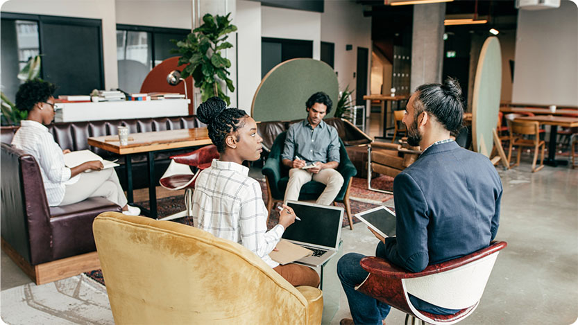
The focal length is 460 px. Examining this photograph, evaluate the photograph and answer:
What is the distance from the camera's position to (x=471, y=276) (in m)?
1.74

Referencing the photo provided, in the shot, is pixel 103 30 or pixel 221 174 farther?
pixel 103 30

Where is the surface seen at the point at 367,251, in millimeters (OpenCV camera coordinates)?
(649, 735, 3781)

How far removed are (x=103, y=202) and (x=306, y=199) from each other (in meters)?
1.77

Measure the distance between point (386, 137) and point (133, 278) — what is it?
386 inches

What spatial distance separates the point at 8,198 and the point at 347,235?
274cm

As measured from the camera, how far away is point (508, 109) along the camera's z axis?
10164mm

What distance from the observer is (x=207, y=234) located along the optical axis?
1347 mm

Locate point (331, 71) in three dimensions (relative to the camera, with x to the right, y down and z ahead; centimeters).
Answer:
(67, -145, 723)

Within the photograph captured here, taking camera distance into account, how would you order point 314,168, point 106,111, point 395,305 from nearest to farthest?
point 395,305
point 314,168
point 106,111

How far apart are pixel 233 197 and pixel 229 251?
1.63 ft

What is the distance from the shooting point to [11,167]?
3131 millimetres

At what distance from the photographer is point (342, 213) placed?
7.83 feet

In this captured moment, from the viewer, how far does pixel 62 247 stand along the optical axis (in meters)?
3.16

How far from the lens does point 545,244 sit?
4.00 meters

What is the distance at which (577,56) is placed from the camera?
1003 cm

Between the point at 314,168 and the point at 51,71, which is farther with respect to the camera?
the point at 51,71

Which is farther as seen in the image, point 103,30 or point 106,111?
point 103,30

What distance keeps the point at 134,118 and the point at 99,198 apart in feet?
8.22

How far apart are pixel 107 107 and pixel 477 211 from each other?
508cm

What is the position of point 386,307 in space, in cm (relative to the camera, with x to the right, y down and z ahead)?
(49, 72, 228)

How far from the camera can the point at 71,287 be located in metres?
3.05

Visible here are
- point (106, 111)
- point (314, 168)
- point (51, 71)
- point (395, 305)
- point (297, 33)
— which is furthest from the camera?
point (297, 33)
